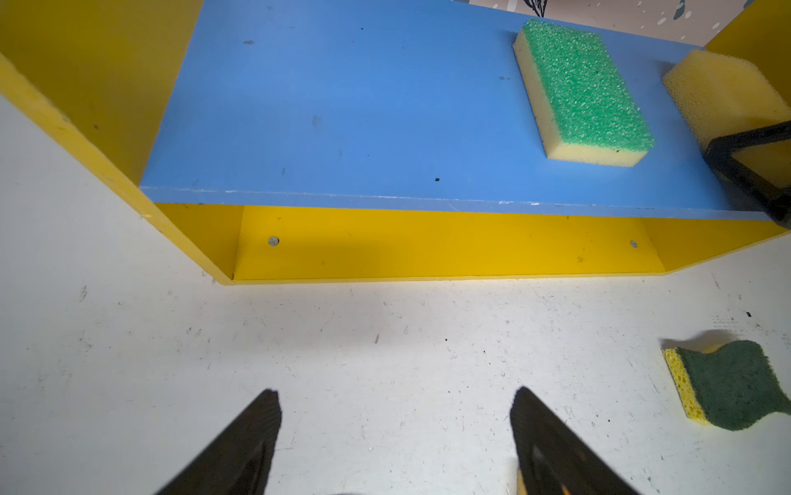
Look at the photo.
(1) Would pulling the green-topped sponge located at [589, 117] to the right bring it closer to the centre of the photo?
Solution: no
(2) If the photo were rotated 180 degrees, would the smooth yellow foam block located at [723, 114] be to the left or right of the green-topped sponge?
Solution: left
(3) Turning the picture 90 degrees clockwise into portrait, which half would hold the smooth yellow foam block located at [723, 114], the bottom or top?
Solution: bottom
